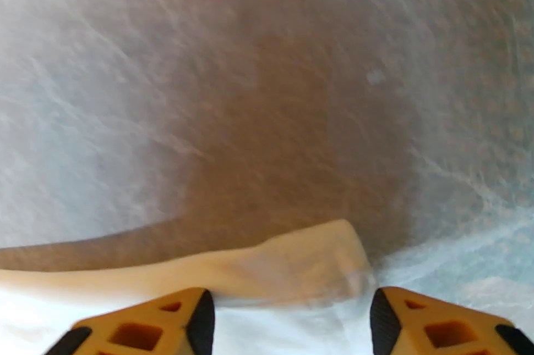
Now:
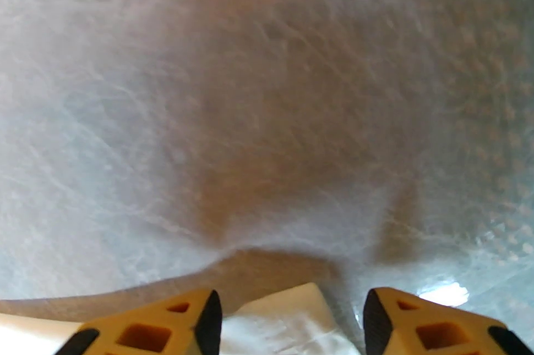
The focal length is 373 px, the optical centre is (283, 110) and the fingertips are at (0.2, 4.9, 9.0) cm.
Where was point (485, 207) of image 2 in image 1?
[498, 148]
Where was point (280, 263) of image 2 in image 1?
[298, 193]
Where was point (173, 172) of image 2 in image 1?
[196, 85]
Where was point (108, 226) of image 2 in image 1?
[108, 148]
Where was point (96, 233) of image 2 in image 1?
[91, 158]
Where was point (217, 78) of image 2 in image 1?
out of view
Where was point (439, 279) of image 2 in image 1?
[453, 223]
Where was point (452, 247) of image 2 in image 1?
[467, 187]
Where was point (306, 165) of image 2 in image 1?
[336, 85]
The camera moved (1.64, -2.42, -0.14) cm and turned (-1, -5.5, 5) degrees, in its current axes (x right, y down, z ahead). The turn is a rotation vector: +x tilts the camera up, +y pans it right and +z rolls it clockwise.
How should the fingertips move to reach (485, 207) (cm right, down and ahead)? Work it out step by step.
Match in image 1: (498, 148)
Lens distortion: too large to triangulate
Depth ≈ 9.3 cm
Right of the camera ≈ 5.9 cm
Down from the camera ≈ 2.8 cm
Offset = (right, down, depth) - fingertips = (5.9, 2.8, 9.3) - (0.2, 4.9, 9.0) = (5.7, -2.1, 0.3) cm
Between the fingers? no
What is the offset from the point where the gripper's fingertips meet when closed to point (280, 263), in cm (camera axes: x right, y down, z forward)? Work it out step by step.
Match in image 1: (298, 193)
Lens distortion: too large to triangulate
Depth ≈ 10.1 cm
Right of the camera ≈ -0.1 cm
Down from the camera ≈ 4.4 cm
Offset = (right, down, depth) - fingertips = (-0.1, 4.4, 10.1) - (0.2, 4.9, 9.0) = (-0.3, -0.5, 1.1) cm
Between the fingers? maybe
